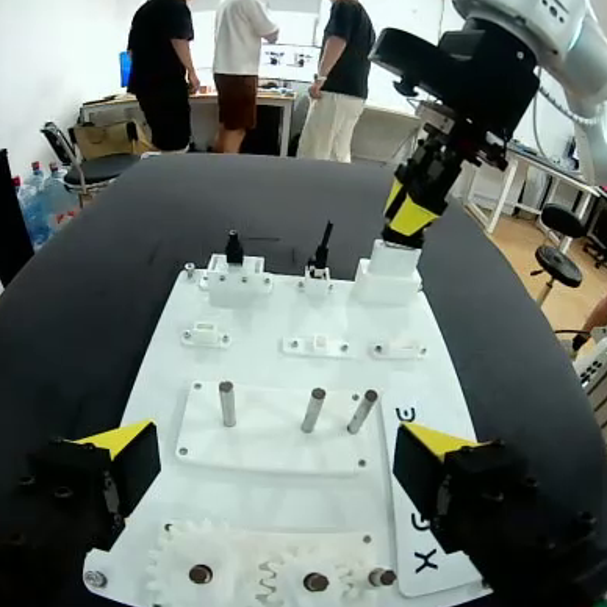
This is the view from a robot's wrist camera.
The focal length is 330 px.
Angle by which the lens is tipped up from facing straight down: 50 deg
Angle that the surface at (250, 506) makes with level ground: 0 deg
